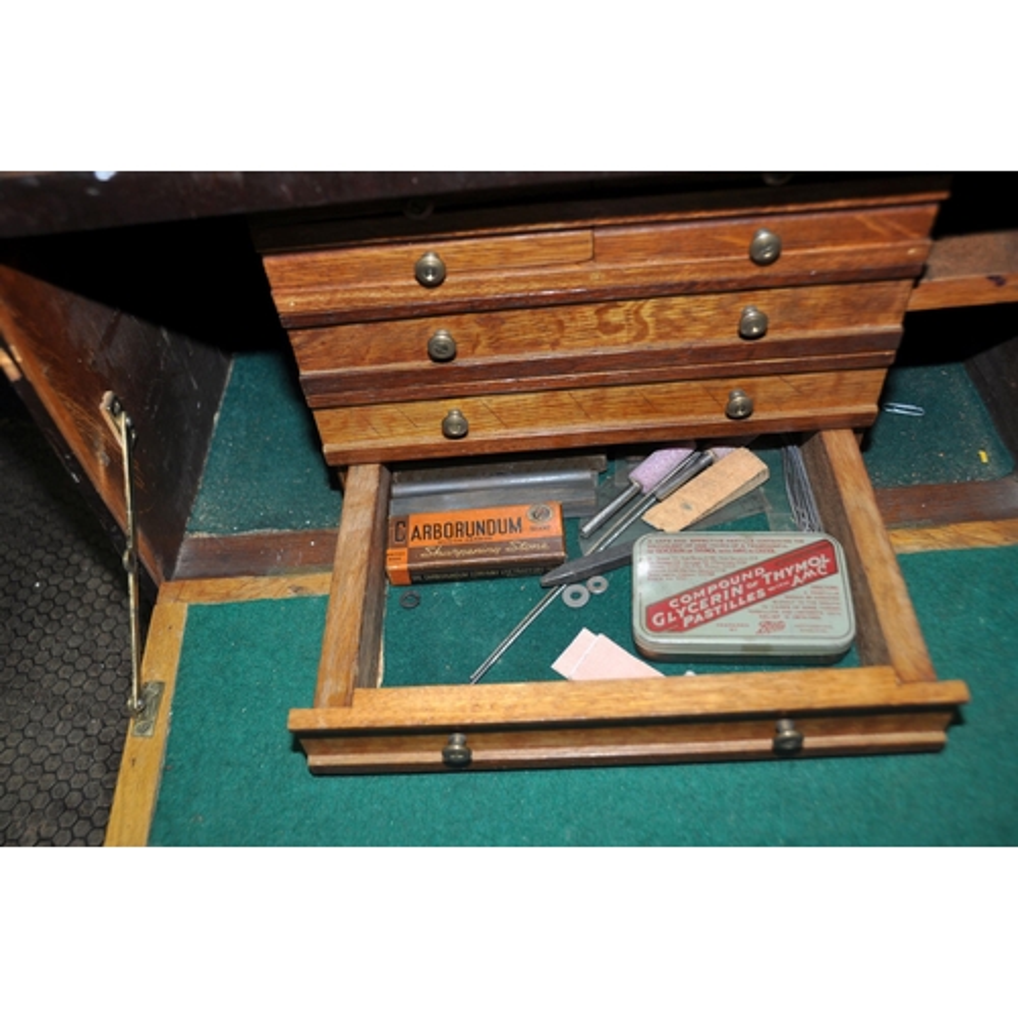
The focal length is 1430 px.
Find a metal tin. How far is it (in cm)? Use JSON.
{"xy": [742, 597], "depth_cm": 54.9}
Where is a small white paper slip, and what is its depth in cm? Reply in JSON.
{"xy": [599, 660], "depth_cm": 57.0}
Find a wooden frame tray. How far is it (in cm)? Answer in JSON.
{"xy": [626, 705], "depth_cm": 50.4}
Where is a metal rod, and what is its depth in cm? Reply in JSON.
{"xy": [133, 548], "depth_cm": 57.5}
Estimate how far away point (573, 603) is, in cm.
59.0
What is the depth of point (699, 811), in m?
0.537
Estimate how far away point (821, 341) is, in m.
0.535
